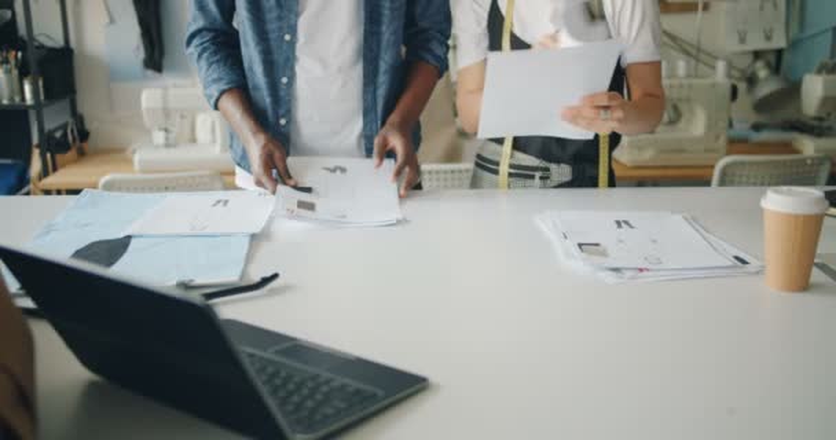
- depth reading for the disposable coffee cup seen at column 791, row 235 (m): 1.6
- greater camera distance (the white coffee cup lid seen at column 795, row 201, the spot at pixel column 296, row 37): spot at pixel column 296, row 37
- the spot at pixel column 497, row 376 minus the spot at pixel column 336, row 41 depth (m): -0.9
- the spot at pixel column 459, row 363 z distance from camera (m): 1.4
